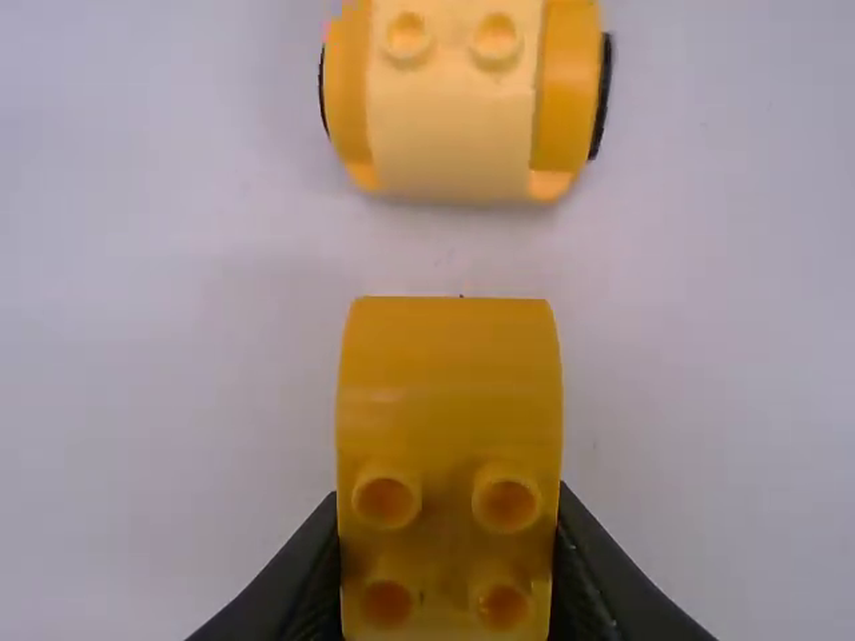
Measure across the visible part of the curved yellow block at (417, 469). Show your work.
Actual size ≈ 3.2 cm
Endpoints: (338, 469), (560, 469)
Apparent size = 560 - 338 = 222 px
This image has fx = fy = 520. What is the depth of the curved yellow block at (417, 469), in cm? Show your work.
Depth = focal length * actual size / apparent size = 520 * 3.2 / 222 = 7.5 cm
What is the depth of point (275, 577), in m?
0.062
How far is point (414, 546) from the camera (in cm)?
7.5
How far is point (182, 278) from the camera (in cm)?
14.8
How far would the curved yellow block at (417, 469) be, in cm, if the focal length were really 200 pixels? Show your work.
Depth = focal length * actual size / apparent size = 200 * 3.2 / 222 = 2.9 cm
